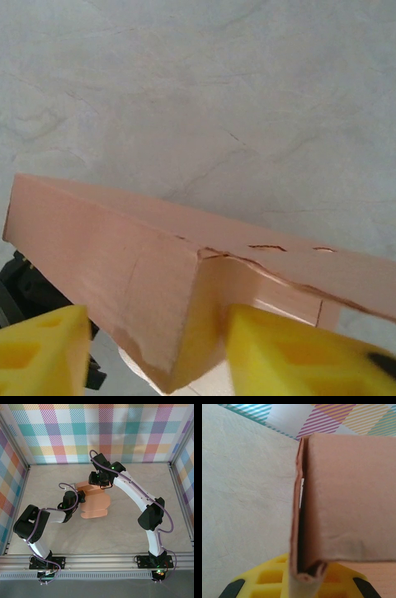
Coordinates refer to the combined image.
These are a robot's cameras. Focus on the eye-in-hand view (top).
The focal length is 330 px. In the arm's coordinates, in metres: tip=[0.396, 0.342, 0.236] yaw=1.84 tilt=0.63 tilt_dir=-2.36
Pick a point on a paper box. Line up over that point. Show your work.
Paper box: at (138, 273)
Where the gripper would land: (155, 321)
Gap right in the picture ≈ -0.005 m
Gap up in the picture ≈ 0.013 m
Picture right, in the arm's axes = (cos(yaw), sin(yaw)) = (cos(1.84), sin(1.84)) = (-0.266, 0.964)
Picture up, in the arm's axes = (-sin(yaw), cos(yaw)) = (-0.964, -0.266)
Move = gap right · picture right + gap up · picture up = -0.005 · (-0.266, 0.964) + 0.013 · (-0.964, -0.266) = (-0.011, -0.008) m
New position = tip + move = (0.396, 0.342) + (-0.011, -0.008) = (0.385, 0.334) m
Length of the move = √((-0.011)² + (-0.008)²) = 0.014 m
Already lined up (within 0.02 m)? 0.014 < 0.02, so yes
